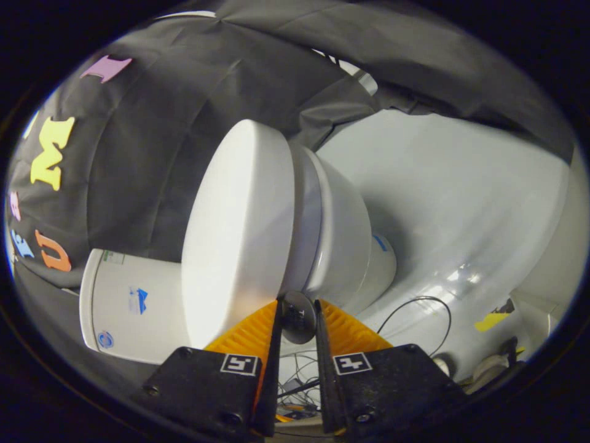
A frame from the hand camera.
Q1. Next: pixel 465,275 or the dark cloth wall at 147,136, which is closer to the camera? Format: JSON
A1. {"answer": "pixel 465,275"}

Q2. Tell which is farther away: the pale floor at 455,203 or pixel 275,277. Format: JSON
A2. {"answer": "pale floor at 455,203"}

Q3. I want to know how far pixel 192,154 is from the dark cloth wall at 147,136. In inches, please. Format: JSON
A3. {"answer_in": 10.1}

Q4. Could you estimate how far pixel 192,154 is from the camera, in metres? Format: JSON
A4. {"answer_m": 0.774}

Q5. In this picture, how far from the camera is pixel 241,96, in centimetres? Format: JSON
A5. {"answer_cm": 66.7}

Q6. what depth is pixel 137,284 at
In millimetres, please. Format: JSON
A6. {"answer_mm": 345}

